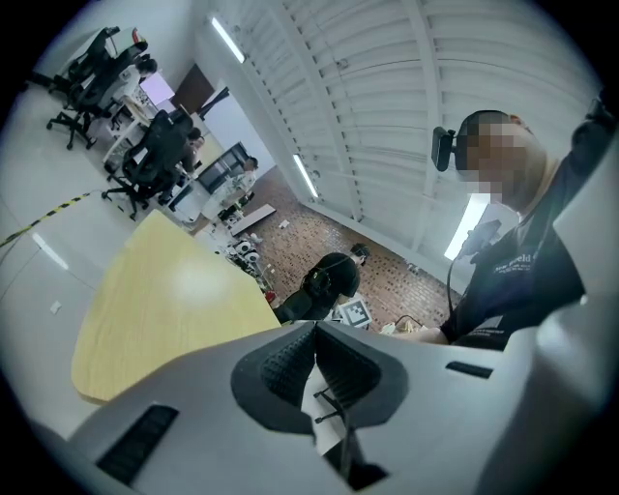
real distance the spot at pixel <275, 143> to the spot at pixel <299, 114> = 1.193 m.
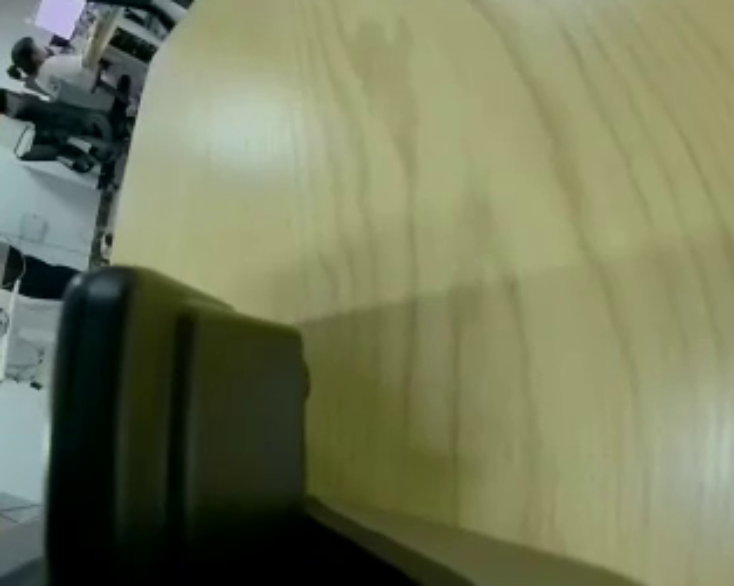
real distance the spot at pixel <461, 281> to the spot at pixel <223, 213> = 0.159 m.
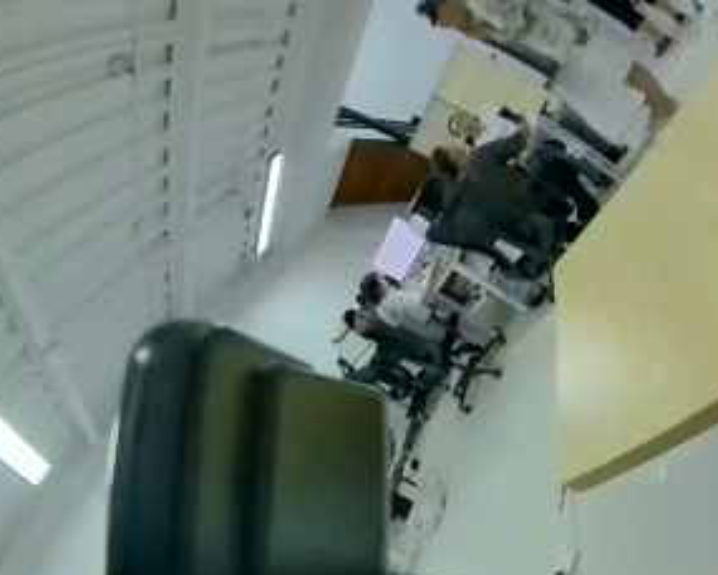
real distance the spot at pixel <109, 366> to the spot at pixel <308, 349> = 2.110 m.
